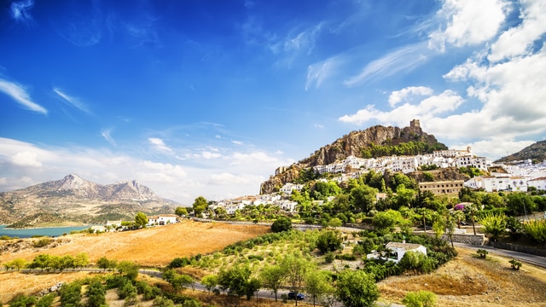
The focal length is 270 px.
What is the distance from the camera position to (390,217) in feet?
178

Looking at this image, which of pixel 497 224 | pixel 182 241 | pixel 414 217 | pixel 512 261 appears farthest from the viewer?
pixel 182 241

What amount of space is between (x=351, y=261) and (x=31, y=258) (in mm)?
64662

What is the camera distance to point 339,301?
25578mm

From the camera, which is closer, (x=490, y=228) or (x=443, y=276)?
(x=443, y=276)

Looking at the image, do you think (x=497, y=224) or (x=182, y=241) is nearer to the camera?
(x=497, y=224)

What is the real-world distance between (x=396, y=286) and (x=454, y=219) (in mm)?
20860

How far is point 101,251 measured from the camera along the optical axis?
206 ft

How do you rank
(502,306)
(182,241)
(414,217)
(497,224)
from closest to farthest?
1. (502,306)
2. (497,224)
3. (414,217)
4. (182,241)

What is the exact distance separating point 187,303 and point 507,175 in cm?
9117

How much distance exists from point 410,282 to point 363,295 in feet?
37.9

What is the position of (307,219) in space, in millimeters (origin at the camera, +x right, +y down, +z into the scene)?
(8767, 16777, 69000)

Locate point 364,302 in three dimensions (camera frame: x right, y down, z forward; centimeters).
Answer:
(795, 1290, 2356)

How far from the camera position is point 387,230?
51125 millimetres

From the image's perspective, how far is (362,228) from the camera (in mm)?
59938

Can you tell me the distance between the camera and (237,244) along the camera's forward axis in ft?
190

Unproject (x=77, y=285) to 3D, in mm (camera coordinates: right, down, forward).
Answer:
(-24301, 16359, 33750)

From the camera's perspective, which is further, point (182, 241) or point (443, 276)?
point (182, 241)

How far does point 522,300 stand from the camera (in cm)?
2548

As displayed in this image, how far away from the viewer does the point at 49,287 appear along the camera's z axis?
36.8 m

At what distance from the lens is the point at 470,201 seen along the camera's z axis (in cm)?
6153

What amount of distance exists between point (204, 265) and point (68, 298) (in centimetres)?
1920

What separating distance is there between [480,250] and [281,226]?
38.3m
